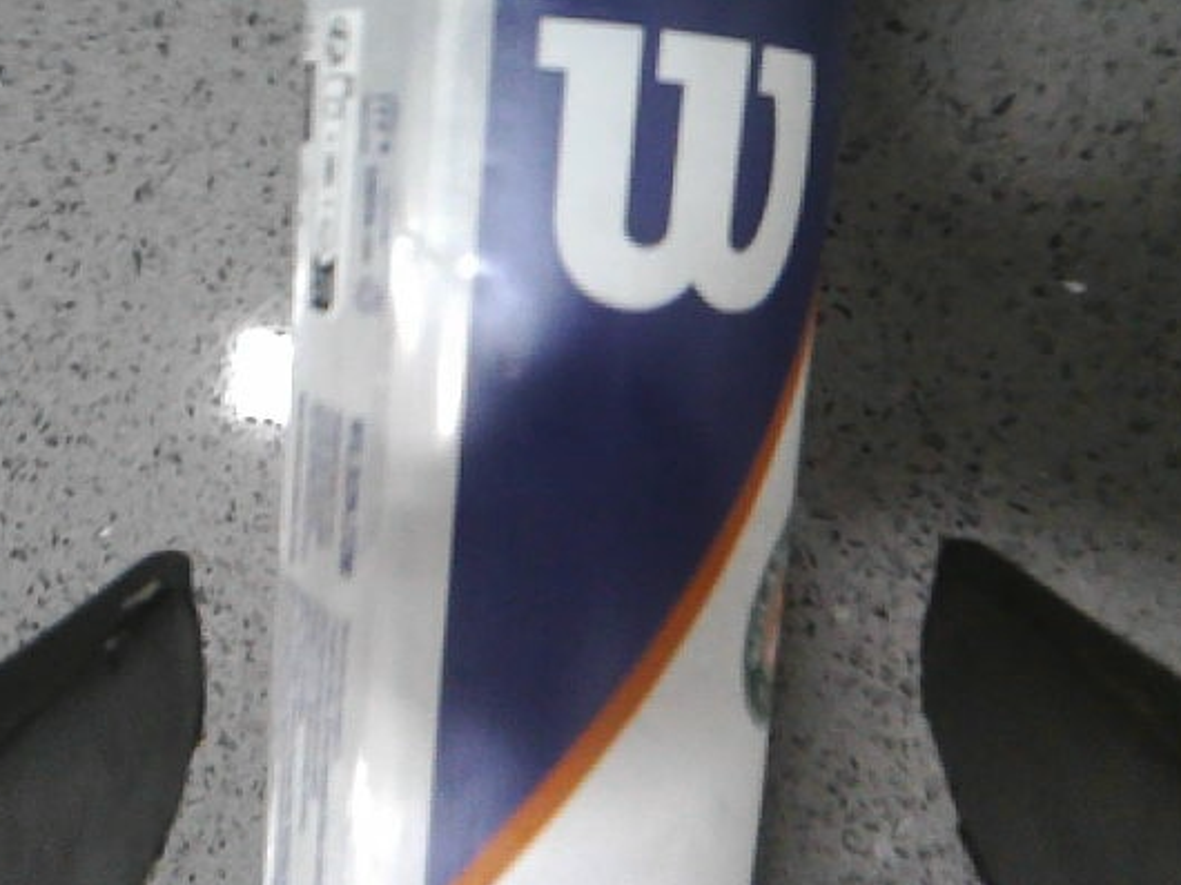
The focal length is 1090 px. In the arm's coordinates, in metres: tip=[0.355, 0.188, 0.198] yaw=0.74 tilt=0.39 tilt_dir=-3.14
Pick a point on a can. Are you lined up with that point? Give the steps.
Can: at (578, 21)
Where the gripper would land: (616, 598)
Gap right in the picture: about -0.002 m
Gap up in the picture: about 0.064 m
Picture right, in the arm's axes = (cos(yaw), sin(yaw)) = (cos(0.74), sin(0.74)) = (0.738, 0.674)
Picture up, in the arm's axes = (-sin(yaw), cos(yaw)) = (-0.674, 0.738)
Move = gap right * picture right + gap up * picture up = -0.002 * (0.738, 0.674) + 0.064 * (-0.674, 0.738) = (-0.045, 0.046) m
New position = tip + move = (0.355, 0.188) + (-0.045, 0.046) = (0.310, 0.234) m
Length of the move = sqrt((-0.045)^2 + 0.046^2) = 0.064 m
Lined up (within 0.02 m)? 0.064 >= 0.02, so no
